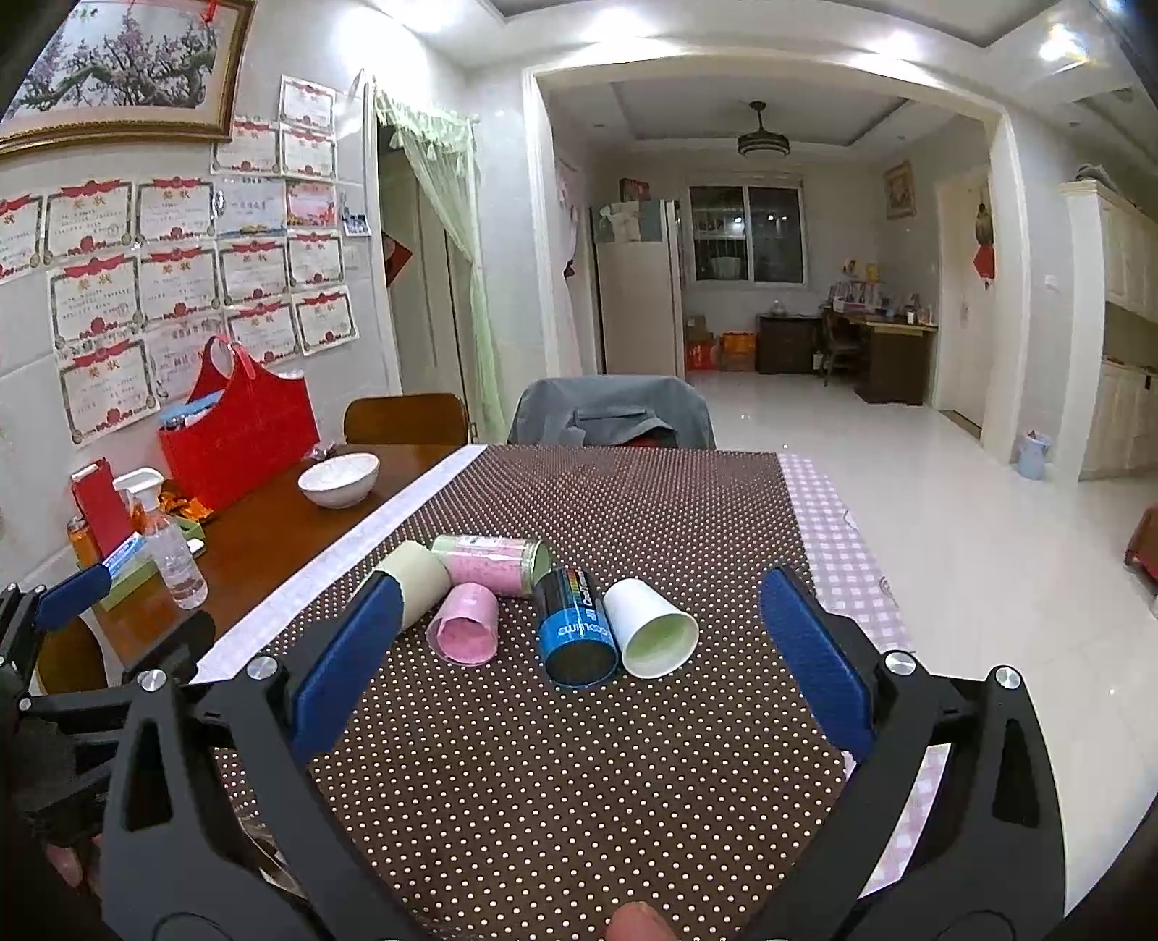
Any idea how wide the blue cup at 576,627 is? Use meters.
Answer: 0.06
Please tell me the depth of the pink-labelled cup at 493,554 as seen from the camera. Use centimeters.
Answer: 47
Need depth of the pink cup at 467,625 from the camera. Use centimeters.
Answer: 40
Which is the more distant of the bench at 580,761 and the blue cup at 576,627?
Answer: blue cup
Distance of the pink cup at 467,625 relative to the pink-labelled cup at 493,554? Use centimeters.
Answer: 9
